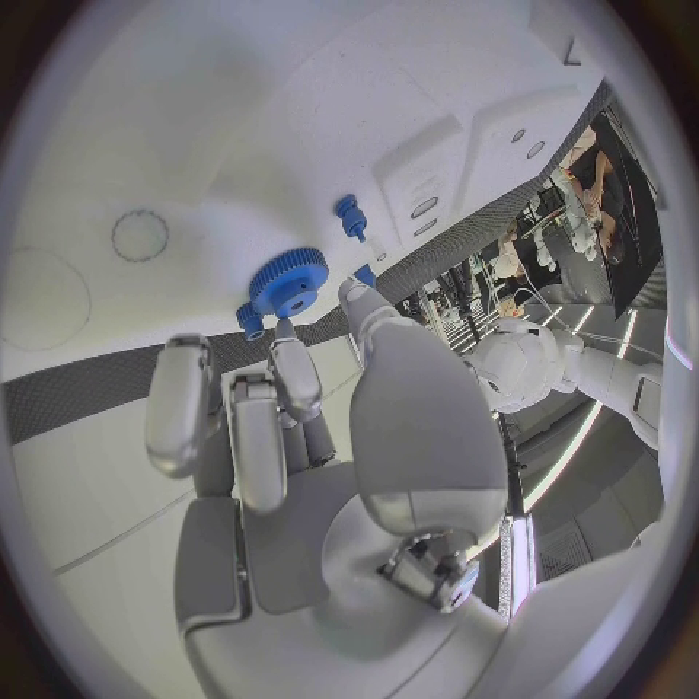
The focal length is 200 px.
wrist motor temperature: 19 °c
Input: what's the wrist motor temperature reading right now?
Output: the wrist motor temperature is 19 °c.
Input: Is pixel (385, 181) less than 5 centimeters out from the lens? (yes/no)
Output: No.
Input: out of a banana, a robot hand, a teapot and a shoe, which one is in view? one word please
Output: hand
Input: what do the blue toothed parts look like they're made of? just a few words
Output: blue plastic
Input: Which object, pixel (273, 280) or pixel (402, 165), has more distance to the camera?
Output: Pixel (273, 280).
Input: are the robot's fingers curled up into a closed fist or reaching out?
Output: the fingers are reaching out rather than closed in a fist.
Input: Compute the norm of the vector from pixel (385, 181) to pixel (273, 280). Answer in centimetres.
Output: 8.0 centimeters.
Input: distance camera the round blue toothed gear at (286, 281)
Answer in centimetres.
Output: 12.2 centimeters.
